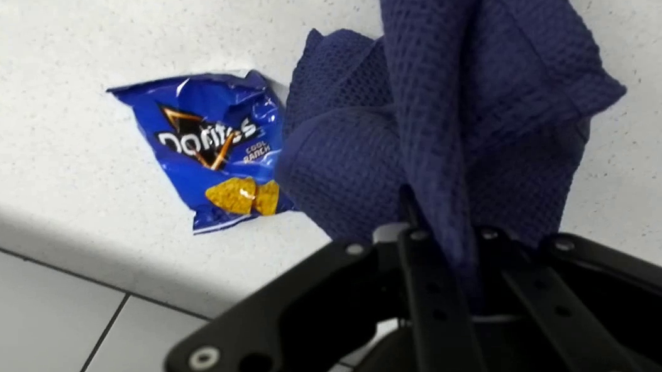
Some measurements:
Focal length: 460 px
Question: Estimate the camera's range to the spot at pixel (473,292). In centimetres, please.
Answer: 11.6 cm

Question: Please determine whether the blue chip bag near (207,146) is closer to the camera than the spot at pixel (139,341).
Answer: yes

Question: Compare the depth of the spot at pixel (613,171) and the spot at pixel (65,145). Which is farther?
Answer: the spot at pixel (65,145)

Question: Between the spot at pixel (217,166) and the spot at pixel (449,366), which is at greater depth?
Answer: the spot at pixel (217,166)

